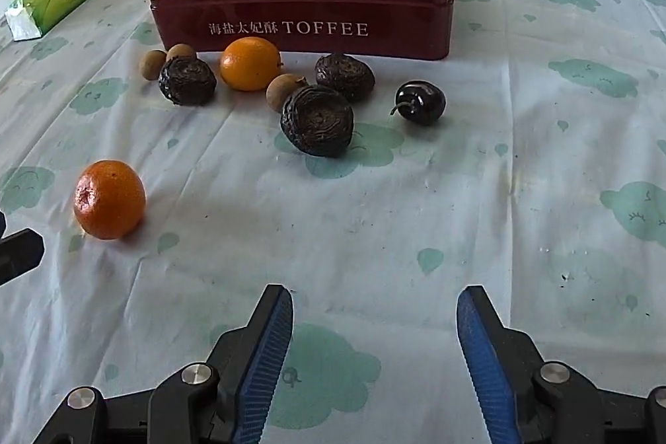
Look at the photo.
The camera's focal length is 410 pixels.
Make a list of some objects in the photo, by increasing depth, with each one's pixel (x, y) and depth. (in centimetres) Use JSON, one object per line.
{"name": "orange fruit", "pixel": [110, 197], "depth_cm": 16.5}
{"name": "dried black mushroom", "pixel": [318, 121], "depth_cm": 20.5}
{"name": "dried black mushroom", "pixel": [420, 102], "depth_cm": 21.6}
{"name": "small brown longan", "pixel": [282, 86], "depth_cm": 22.4}
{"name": "dried black mushroom", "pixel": [348, 75], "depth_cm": 22.8}
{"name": "dried black mushroom", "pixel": [187, 80], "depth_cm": 23.1}
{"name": "orange fruit", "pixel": [250, 63], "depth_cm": 23.4}
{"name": "small brown longan", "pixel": [150, 64], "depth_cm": 25.6}

